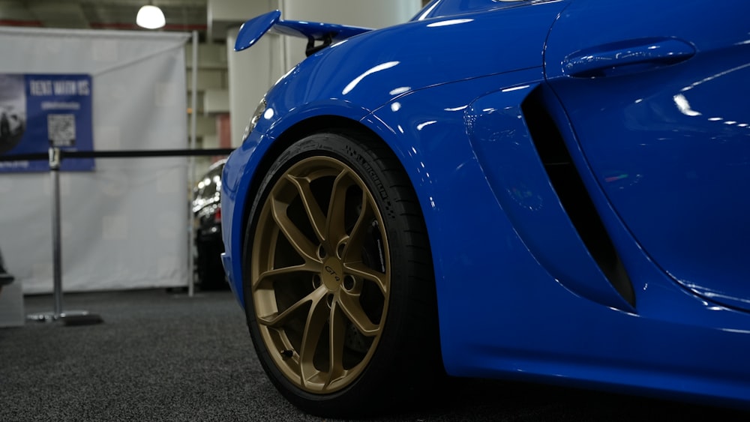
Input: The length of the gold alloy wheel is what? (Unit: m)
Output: 0.6 meters
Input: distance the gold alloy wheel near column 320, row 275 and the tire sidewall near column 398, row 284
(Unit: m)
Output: 0.3 meters
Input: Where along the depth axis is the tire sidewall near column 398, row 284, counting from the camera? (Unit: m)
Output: 2.8 meters
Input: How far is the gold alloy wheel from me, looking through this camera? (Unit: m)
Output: 3.0 meters
